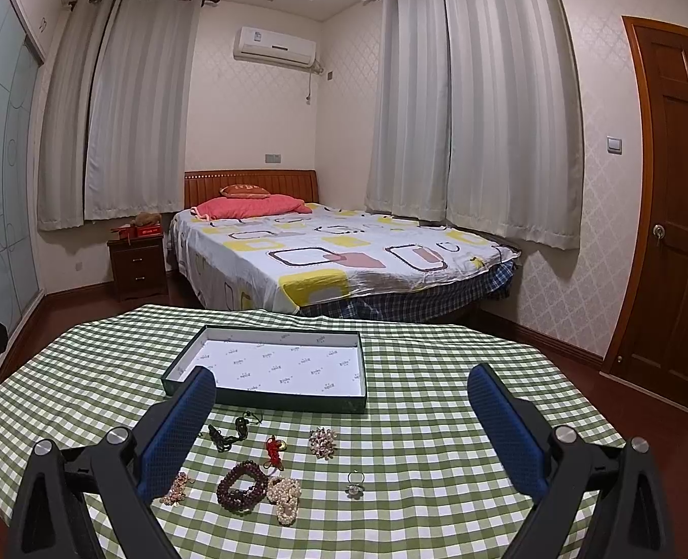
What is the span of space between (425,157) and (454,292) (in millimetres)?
1103

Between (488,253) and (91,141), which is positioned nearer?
(488,253)

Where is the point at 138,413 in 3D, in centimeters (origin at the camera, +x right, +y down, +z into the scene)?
(-32.1, 20.9, 37.7)

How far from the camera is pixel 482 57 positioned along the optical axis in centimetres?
145.8

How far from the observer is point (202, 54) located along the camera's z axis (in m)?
2.11

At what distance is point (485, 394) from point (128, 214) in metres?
2.76

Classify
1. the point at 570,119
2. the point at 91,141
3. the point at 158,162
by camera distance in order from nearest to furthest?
1. the point at 570,119
2. the point at 91,141
3. the point at 158,162

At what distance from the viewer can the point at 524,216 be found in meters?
1.52

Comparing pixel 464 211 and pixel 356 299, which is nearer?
pixel 356 299

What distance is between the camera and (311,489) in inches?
11.85

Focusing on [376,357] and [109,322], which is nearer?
[376,357]

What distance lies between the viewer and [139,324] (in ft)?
2.16

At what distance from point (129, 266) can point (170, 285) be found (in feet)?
1.45

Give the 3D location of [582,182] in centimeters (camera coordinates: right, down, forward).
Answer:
(127.4, -52.3, 124.1)

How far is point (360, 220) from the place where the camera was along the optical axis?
2.16 meters

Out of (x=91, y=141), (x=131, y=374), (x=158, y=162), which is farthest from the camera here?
(x=158, y=162)

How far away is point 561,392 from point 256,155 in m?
3.01

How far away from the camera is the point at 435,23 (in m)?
1.59

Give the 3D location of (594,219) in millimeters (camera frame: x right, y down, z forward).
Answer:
(1324, -320, 1231)

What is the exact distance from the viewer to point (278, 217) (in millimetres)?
2283

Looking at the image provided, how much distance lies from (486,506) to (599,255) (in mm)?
1584

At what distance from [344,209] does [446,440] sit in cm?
271.2

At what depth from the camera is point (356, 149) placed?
267.3 cm
